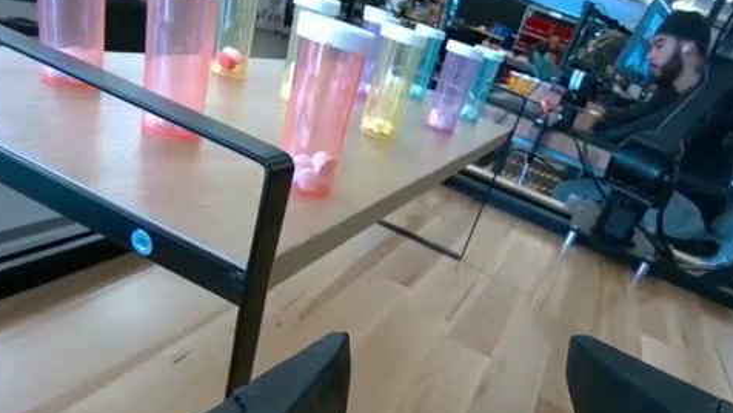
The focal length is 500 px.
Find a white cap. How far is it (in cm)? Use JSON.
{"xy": [330, 31], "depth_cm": 16.2}
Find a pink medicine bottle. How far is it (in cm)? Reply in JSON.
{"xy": [76, 13], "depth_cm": 19.9}
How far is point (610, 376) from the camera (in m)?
0.089
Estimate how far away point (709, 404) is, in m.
0.073
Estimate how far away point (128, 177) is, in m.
0.159
